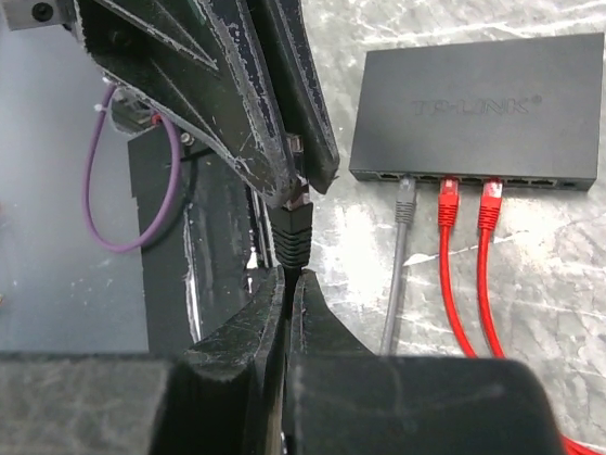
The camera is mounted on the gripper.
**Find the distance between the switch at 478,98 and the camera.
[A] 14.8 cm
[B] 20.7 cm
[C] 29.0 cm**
[C] 29.0 cm

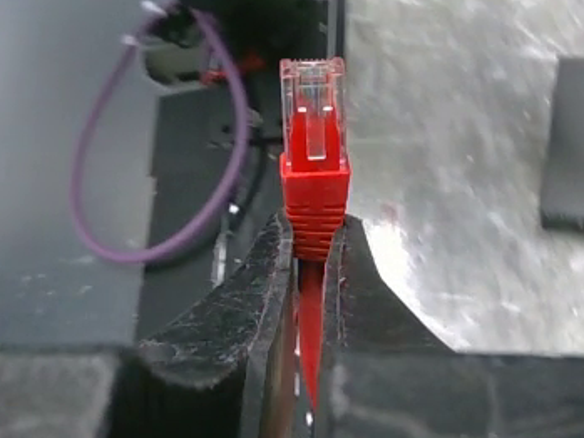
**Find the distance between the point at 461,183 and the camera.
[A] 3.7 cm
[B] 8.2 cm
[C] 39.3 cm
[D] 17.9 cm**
[C] 39.3 cm

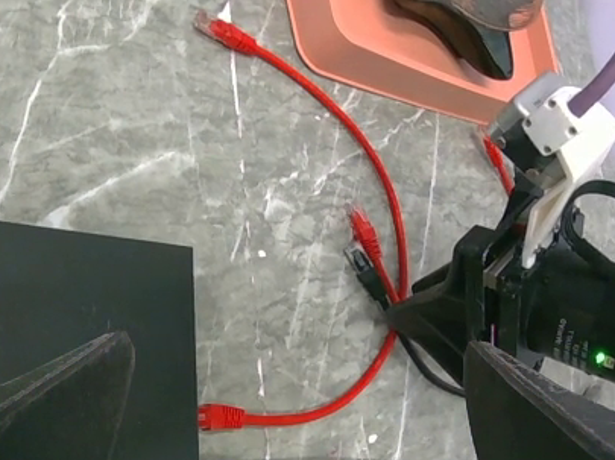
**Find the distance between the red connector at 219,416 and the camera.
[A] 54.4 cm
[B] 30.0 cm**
[B] 30.0 cm

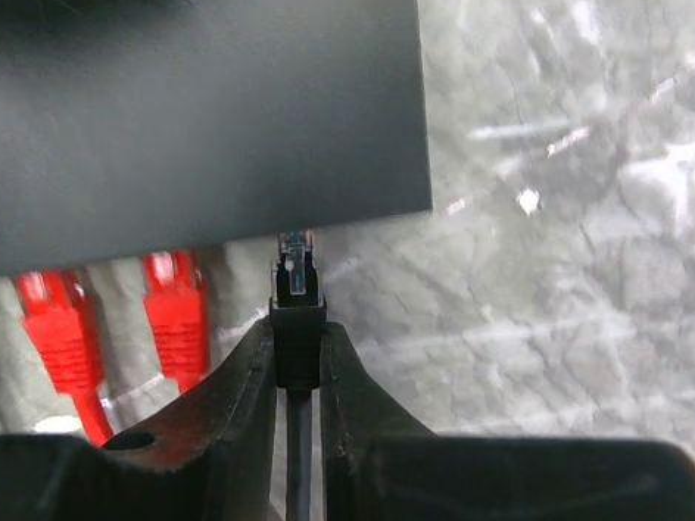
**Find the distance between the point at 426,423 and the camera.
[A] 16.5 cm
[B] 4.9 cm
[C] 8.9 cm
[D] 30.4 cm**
[A] 16.5 cm

